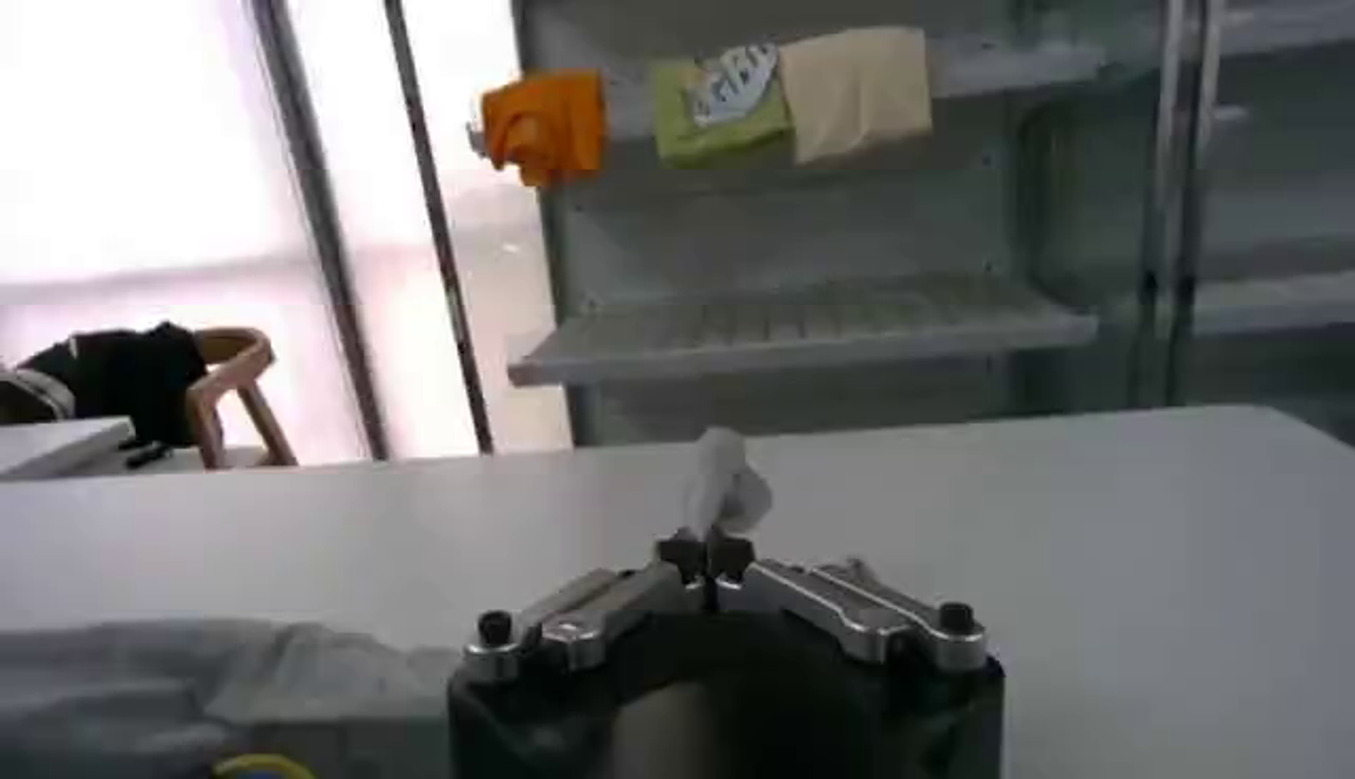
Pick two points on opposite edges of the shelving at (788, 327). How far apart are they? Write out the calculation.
Actual size ≈ 86.1 cm
Edge pixels: (541, 346), (1064, 306)
Size in the image = √((1064 − 541)² + (346 − 306)²) = 525 px
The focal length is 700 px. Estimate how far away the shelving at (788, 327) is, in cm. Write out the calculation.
Distance from the camera = focal length × actual size / size in the image = 700 × 86.1 / 525 = 114.8 cm
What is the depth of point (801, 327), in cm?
114.5
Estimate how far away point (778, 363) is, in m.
1.079
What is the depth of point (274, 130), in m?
1.744
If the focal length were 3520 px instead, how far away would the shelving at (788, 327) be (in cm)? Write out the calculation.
Distance from the camera = focal length × actual size / size in the image = 3520 × 86.1 / 525 = 577.3 cm
